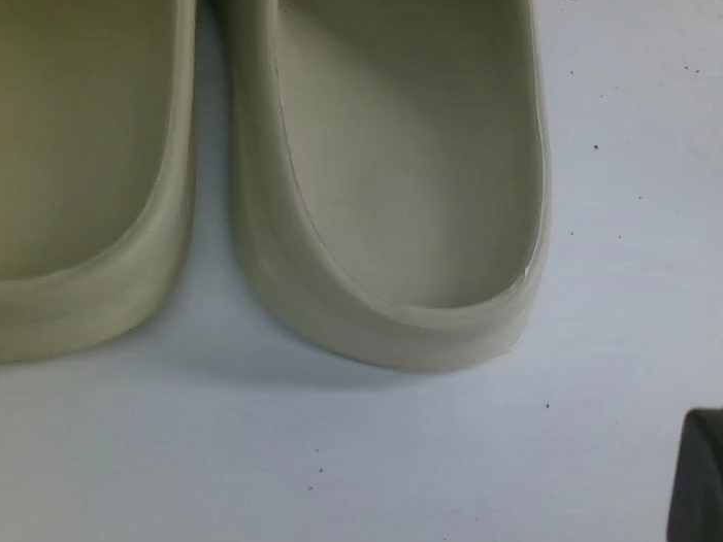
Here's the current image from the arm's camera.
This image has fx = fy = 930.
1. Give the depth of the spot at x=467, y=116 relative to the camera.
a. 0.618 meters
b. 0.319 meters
b. 0.319 meters
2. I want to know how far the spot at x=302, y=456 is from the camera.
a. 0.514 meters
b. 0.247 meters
b. 0.247 meters
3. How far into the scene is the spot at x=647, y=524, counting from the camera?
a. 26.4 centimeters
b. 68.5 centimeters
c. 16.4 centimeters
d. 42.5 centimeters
a. 26.4 centimeters
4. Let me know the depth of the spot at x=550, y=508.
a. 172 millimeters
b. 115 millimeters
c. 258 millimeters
c. 258 millimeters
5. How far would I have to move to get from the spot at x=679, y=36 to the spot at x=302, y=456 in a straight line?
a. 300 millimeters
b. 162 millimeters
a. 300 millimeters
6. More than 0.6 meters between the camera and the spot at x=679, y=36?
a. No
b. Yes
a. No
